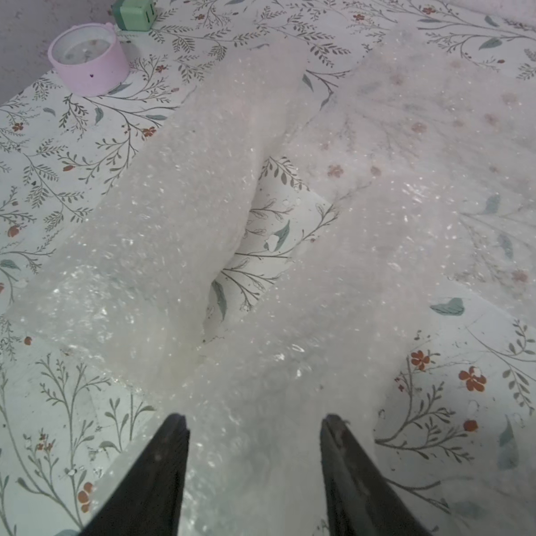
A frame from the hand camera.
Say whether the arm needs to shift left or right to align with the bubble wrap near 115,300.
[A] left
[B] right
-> A
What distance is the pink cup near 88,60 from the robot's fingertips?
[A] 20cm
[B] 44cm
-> B
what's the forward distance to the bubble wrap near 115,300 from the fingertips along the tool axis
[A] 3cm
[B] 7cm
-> B
